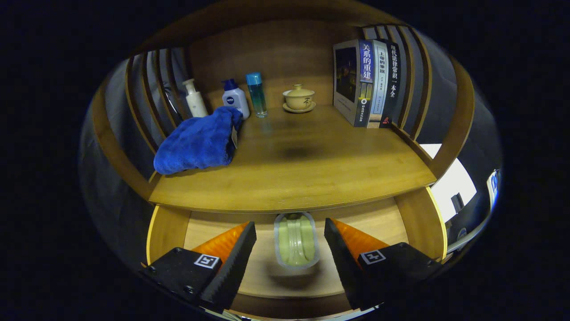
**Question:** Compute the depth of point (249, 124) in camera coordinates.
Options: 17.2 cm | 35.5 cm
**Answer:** 35.5 cm

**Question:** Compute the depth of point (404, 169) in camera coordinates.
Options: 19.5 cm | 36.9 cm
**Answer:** 19.5 cm

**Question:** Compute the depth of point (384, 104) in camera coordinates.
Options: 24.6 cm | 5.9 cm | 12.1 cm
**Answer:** 24.6 cm

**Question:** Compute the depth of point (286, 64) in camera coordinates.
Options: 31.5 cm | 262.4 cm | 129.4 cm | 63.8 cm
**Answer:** 31.5 cm

